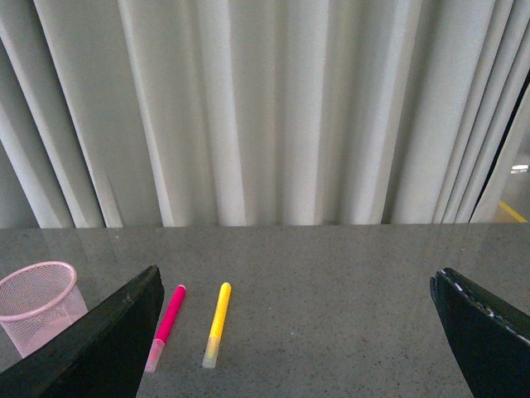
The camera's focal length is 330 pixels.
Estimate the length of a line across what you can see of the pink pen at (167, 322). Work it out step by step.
Real size ≈ 13.2 cm
Edge pixels: (146, 372), (183, 285)
Apparent size = √((183 - 146)² + (372 - 285)²) = 95 px
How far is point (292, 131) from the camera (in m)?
0.594
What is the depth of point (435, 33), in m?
0.502
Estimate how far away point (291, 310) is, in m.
0.465
